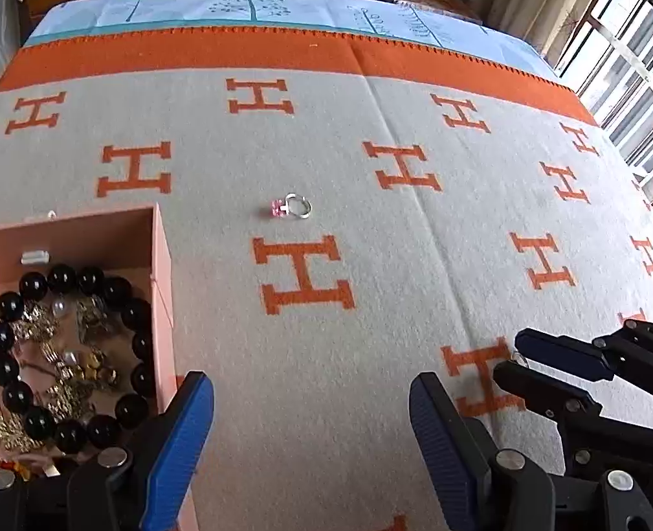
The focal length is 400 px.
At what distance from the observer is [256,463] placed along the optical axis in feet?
0.505

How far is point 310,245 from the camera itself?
21.4cm

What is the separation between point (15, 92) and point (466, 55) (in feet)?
1.502

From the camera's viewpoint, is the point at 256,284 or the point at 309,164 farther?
the point at 309,164

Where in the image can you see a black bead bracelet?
(17,396)

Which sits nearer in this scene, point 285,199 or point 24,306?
point 24,306

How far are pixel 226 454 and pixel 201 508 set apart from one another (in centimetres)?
2.7

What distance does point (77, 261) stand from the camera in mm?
162

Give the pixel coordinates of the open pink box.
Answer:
(164,255)

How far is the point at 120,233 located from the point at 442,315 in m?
0.168

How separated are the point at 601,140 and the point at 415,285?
375mm

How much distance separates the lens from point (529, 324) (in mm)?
222

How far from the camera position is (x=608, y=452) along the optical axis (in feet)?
0.408

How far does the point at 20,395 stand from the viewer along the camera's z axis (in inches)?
4.84

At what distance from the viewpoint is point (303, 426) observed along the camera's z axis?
0.167 meters

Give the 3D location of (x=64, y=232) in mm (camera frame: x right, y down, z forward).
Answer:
(-113, -15, 145)

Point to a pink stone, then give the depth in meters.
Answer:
(293,208), 0.224 meters

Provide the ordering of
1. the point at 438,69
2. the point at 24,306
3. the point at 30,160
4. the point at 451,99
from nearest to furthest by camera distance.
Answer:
1. the point at 24,306
2. the point at 30,160
3. the point at 451,99
4. the point at 438,69

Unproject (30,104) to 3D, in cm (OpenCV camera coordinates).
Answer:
(-22.5, -12.8, 22.6)

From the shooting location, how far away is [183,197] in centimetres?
21.3
